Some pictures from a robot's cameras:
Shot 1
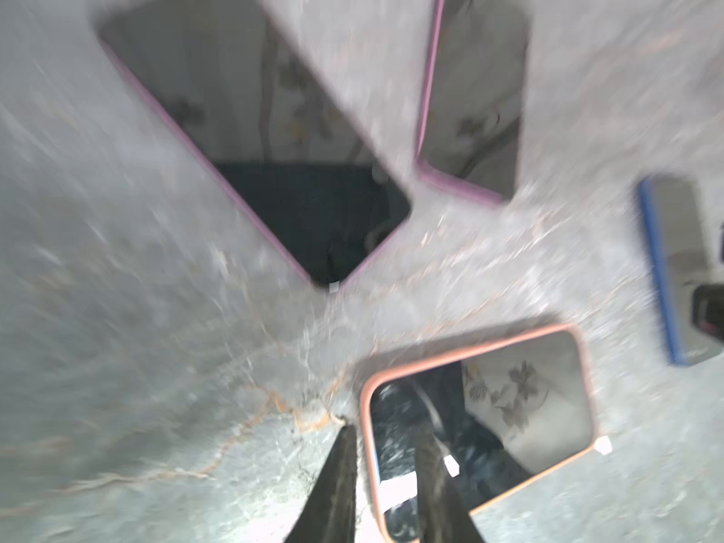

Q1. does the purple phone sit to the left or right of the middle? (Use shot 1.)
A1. Right.

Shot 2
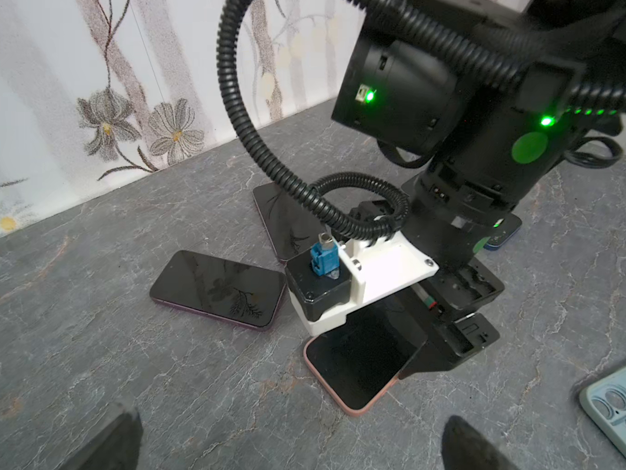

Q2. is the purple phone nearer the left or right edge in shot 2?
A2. Left.

